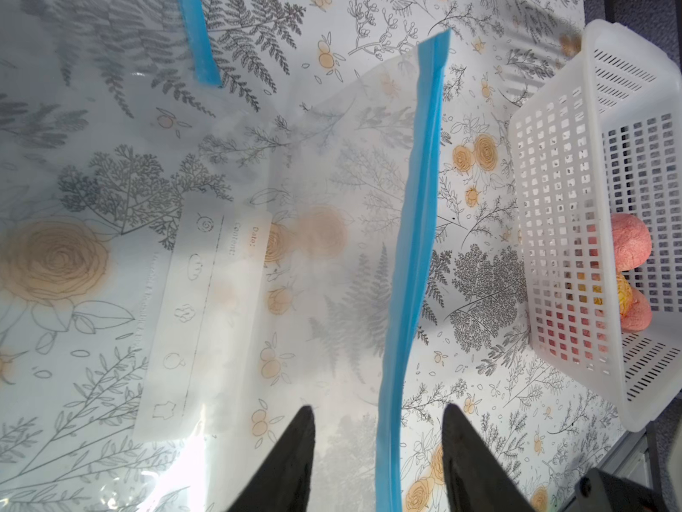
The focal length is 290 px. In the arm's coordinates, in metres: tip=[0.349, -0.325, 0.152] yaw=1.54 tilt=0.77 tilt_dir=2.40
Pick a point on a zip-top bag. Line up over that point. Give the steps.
Zip-top bag: at (316, 199)
Spot straight below the gripper: (278, 345)
Offset right in the image ≈ 0.025 m
Offset up in the image ≈ 0.101 m
Image right, in the arm's axes = (cos(yaw), sin(yaw)) = (cos(1.54), sin(1.54)) = (0.031, 1.000)
Image up, in the arm's axes = (-sin(yaw), cos(yaw)) = (-1.000, 0.031)
Move = offset right × image right + offset up × image up = 0.025 × (0.031, 1.000) + 0.101 × (-1.000, 0.031) = (-0.100, 0.028) m
Target = tip + move = (0.349, -0.325) + (-0.100, 0.028) = (0.249, -0.297) m
Length of the move = √((-0.100)² + 0.028²) = 0.104 m
Lined up to begin with (within 0.02 m)? 0.104 ≥ 0.02, so no
